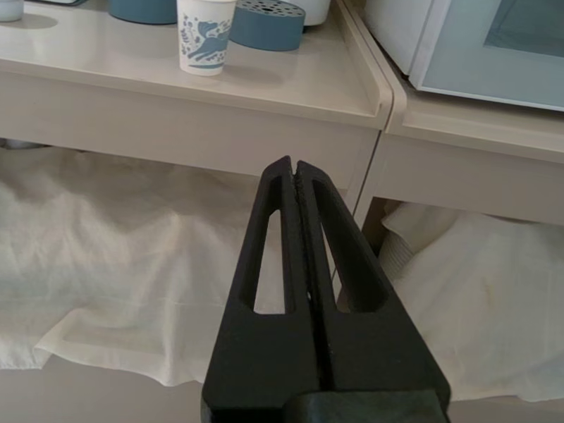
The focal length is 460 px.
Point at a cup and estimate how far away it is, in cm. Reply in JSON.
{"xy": [206, 25], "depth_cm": 50.9}
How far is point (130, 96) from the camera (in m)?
0.523
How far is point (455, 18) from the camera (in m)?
0.538
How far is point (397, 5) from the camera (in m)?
0.686
